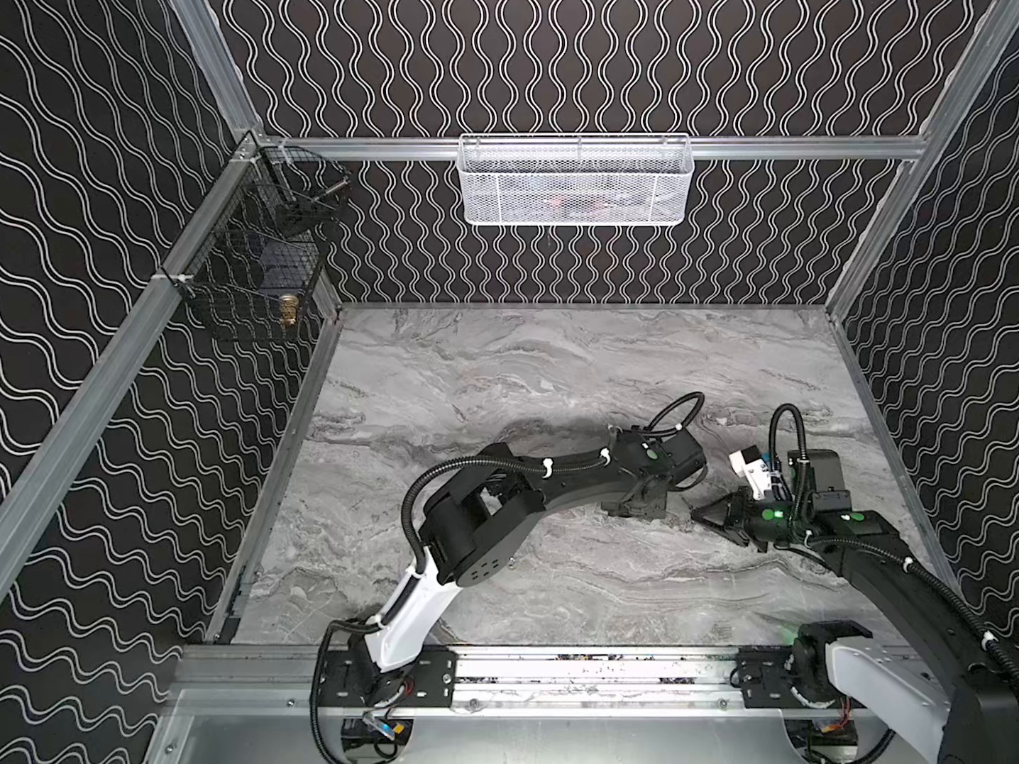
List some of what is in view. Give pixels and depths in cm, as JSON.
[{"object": "aluminium base rail", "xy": [310, 684], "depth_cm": 71.8}]
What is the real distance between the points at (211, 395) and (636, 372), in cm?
76.2
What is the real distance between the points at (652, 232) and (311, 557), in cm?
88.4
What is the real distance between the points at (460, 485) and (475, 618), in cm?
37.6
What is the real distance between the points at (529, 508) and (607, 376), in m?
0.62
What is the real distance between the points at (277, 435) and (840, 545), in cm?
97.6
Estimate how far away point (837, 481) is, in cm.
67.6
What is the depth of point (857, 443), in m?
1.01
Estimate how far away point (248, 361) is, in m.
0.94
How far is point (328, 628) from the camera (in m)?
0.71
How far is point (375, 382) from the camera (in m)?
1.09
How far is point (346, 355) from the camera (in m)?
1.14
